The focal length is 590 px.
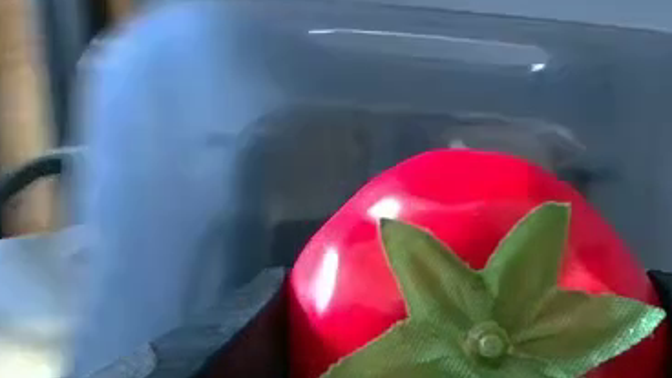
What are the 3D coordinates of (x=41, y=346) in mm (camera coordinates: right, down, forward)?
(-101, 55, 219)

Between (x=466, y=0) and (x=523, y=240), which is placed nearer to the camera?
(x=523, y=240)

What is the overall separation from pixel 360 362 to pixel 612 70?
0.572ft

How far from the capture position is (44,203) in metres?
0.240

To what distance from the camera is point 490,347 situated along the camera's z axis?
7.7cm

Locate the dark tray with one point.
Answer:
(411, 79)

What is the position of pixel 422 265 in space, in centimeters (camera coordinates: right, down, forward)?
(1.2, 1.1, 8.2)

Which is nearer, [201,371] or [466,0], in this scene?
[201,371]

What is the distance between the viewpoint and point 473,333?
0.079 metres

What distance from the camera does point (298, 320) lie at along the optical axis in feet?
0.310

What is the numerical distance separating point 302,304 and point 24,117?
19.3cm

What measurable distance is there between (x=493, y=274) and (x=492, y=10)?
14.9 cm

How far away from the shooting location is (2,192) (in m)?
0.241

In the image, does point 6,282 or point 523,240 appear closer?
point 523,240

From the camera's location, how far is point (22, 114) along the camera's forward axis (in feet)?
0.799

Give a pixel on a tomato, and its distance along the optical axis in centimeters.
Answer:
[464, 325], 7.9 centimeters

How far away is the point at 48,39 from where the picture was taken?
242mm

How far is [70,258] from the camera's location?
22.5 cm
